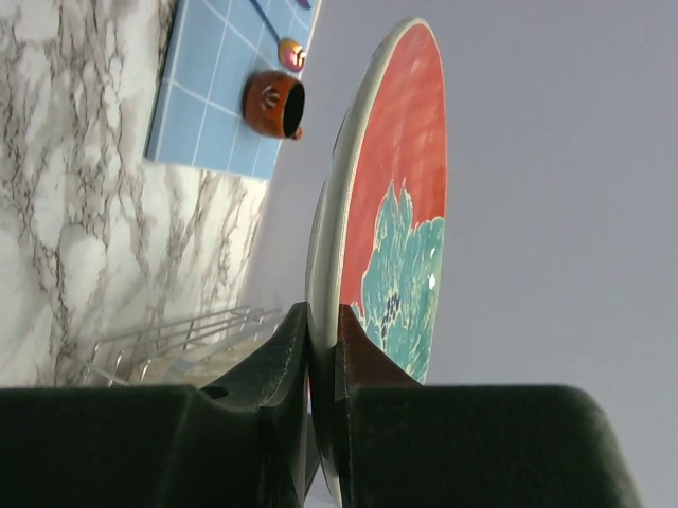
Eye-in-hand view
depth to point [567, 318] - 0.63m
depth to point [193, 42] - 0.38m
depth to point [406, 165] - 0.24m
